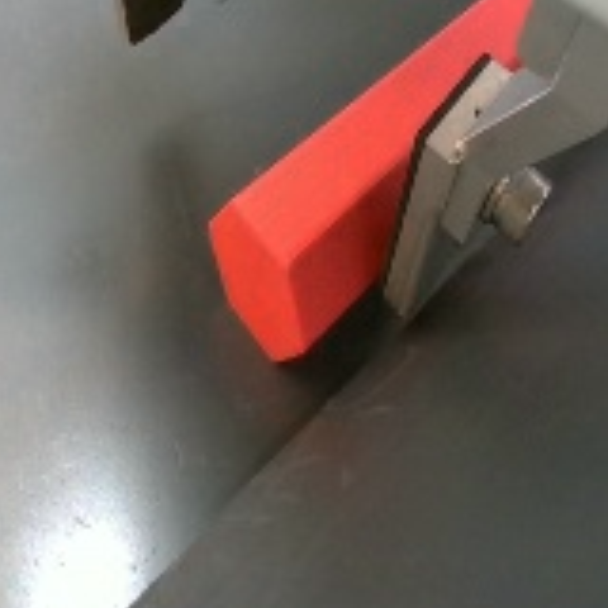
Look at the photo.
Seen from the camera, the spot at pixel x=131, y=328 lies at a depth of 14.4 cm.
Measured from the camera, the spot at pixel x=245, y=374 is 14.3 cm away.
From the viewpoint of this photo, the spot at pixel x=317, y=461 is 11.5 cm away.
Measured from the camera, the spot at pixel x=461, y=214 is 11.5 cm away.
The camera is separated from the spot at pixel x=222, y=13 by 19.9 cm.
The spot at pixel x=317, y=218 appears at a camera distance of 12.5 cm.
